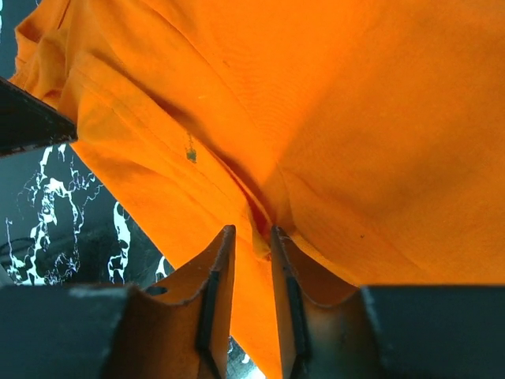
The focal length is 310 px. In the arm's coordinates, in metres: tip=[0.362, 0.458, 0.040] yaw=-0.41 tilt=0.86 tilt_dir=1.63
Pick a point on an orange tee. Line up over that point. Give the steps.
Orange tee: pixel (355, 142)
Spot straight below the gripper: (258, 229)
Error right in the image ≈ 0.044 m
Error up in the image ≈ 0.042 m
Image right, in the arm's axes = (cos(yaw), sin(yaw)) = (cos(-0.41), sin(-0.41)) = (0.917, -0.399)
Image up, in the arm's axes = (-sin(yaw), cos(yaw)) = (0.399, 0.917)
Move = error right × image right + error up × image up = 0.044 × (0.917, -0.399) + 0.042 × (0.399, 0.917) = (0.057, 0.021) m
Target = tip + move = (0.362, 0.458) + (0.057, 0.021) = (0.419, 0.479) m
Distance to move = √(0.057² + 0.021²) = 0.061 m
Lined up already (within 0.02 m)? 0.061 ≥ 0.02, so no
